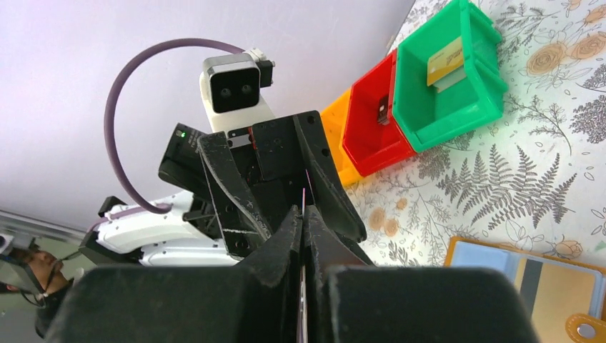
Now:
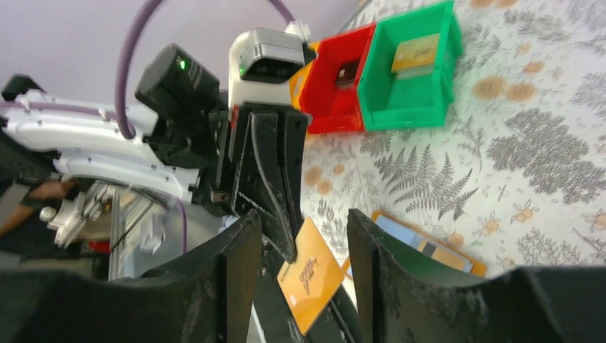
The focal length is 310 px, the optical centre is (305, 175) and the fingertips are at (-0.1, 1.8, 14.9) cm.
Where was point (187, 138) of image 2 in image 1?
[213, 205]
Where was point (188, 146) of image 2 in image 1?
[215, 212]
